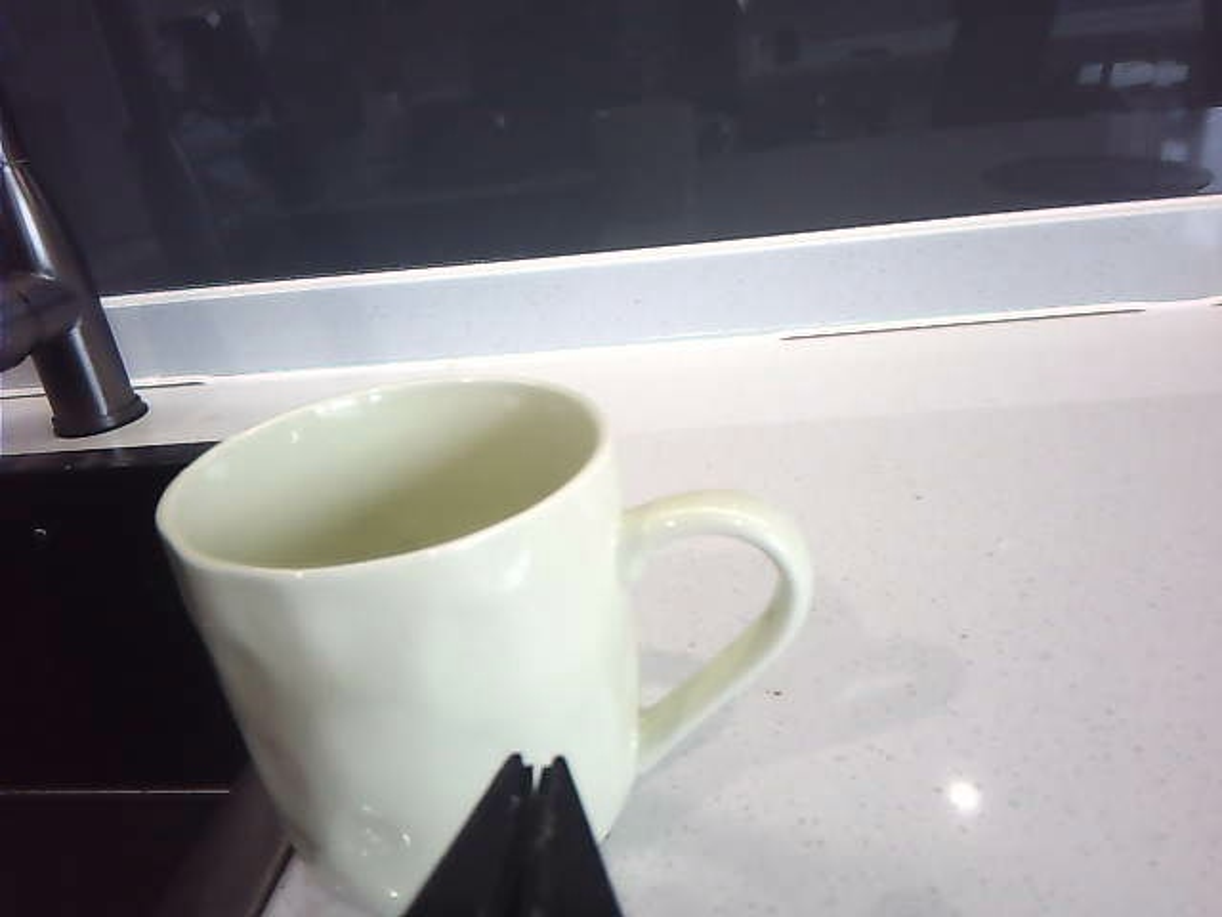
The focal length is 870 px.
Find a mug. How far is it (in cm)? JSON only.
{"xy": [411, 614], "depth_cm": 14.1}
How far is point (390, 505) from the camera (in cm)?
21.1
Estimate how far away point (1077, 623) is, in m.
0.246
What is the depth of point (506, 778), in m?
0.091
